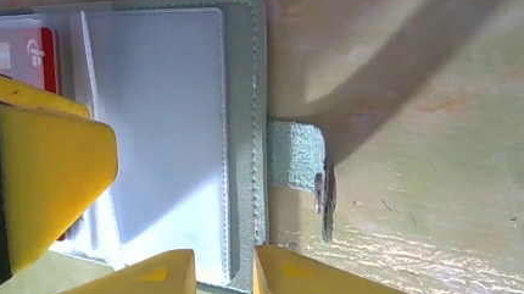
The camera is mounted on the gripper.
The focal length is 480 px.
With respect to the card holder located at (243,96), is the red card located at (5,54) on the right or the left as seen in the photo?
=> Left
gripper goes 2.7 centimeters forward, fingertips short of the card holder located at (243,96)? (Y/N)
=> Y
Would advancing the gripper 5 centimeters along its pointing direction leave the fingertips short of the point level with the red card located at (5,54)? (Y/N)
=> Y
